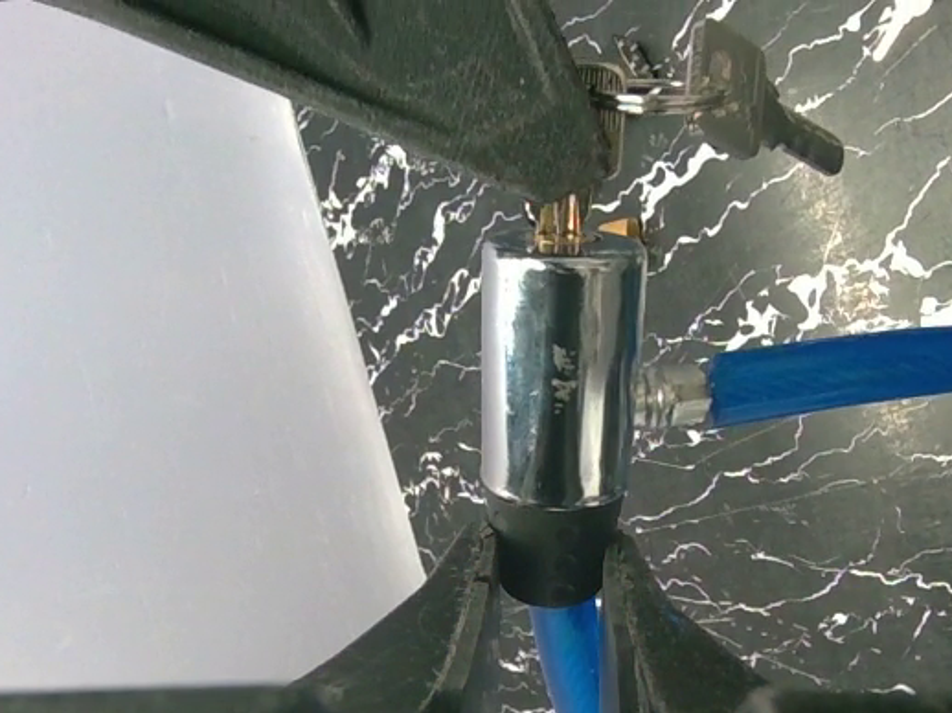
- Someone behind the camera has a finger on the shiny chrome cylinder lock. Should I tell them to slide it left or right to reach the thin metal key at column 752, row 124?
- Right.
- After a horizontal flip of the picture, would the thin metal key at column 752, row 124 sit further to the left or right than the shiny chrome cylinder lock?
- Left.
